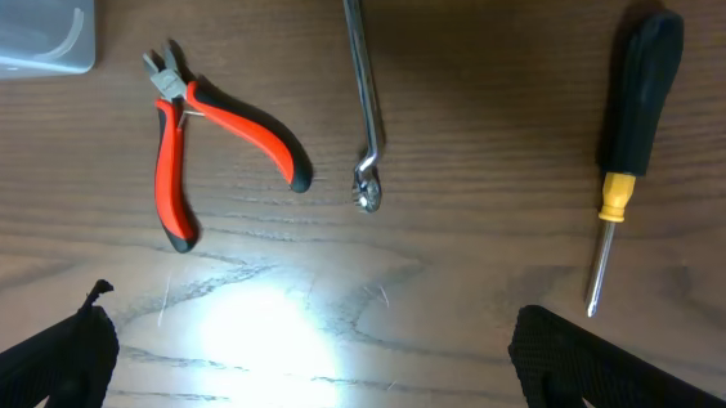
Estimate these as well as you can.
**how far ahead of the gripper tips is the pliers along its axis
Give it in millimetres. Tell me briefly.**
138 millimetres in the pointing direction.

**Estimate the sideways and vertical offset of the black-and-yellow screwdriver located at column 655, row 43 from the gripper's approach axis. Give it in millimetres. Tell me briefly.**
It's 157 millimetres to the right and 53 millimetres up.

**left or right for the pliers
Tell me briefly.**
For the pliers, it's left.

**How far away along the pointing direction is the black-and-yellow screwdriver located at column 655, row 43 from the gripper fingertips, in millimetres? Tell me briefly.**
It's 129 millimetres.

